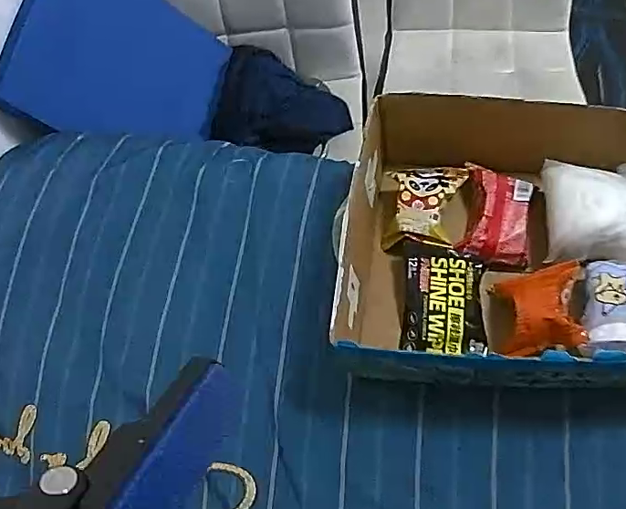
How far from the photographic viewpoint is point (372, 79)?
1.15 meters

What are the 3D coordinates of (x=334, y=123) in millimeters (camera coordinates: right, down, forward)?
(36, -239, 1015)

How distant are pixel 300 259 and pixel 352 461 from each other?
0.681ft

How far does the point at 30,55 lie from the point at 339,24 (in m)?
0.58

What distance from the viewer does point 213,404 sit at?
115 millimetres

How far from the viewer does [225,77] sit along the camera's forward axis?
39.94 inches

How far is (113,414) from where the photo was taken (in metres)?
0.53

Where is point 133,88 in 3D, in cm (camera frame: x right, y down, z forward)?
(-29.7, -25.0, 83.8)

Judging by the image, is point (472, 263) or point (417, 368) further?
point (472, 263)

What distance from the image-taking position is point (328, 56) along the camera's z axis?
1.07m

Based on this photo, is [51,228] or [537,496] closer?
[537,496]

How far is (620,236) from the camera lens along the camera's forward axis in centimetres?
47.1

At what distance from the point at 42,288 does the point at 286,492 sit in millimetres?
340

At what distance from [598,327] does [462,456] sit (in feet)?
0.55

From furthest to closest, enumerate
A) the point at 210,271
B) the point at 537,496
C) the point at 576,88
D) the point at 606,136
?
the point at 576,88
the point at 210,271
the point at 606,136
the point at 537,496

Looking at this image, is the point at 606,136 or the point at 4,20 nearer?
the point at 606,136

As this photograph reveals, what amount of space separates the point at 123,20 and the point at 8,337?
0.51 metres

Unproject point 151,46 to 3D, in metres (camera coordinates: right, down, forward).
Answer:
(-0.283, -0.329, 0.858)

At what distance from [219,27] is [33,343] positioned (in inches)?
28.51

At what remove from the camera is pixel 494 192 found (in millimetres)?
531

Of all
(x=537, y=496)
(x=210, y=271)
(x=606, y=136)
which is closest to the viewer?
(x=537, y=496)

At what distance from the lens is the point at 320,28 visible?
1.02 m

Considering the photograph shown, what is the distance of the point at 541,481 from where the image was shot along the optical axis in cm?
43.9
